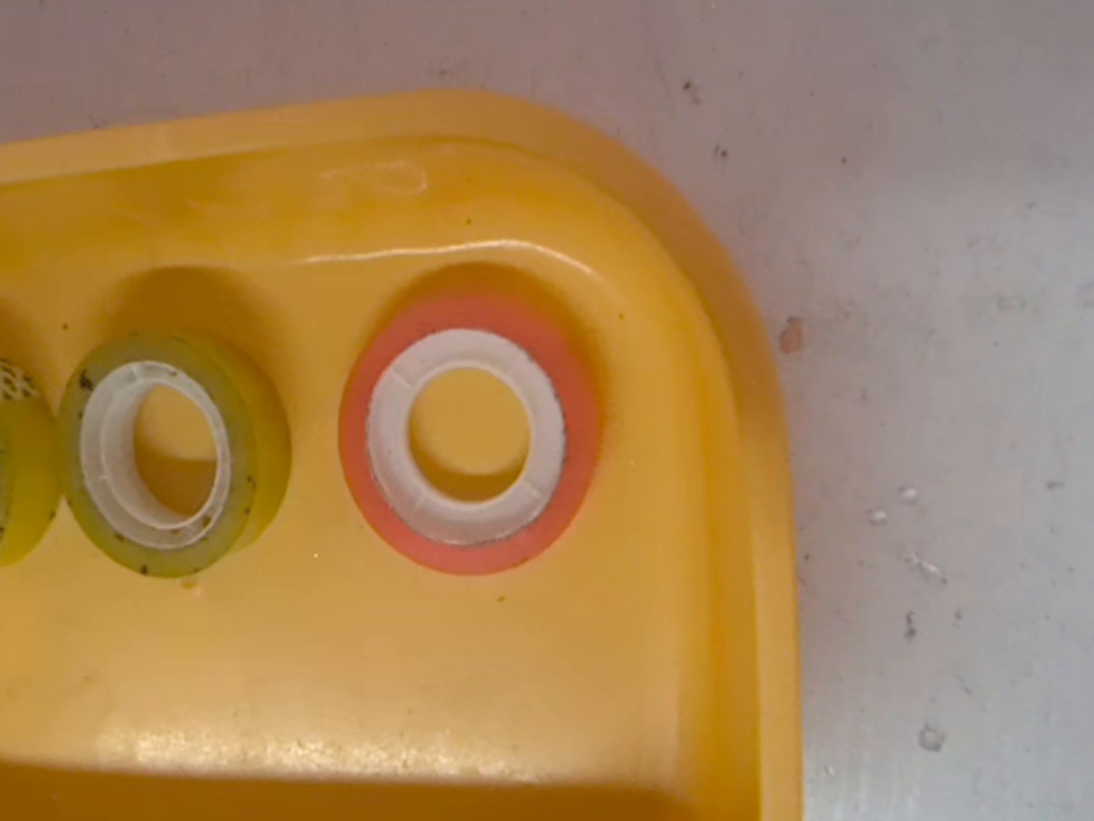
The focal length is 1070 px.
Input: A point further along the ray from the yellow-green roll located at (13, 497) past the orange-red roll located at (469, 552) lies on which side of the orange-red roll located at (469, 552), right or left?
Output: Right
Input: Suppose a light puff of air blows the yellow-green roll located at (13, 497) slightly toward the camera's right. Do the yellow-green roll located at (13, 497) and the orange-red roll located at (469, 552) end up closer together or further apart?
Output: Closer together
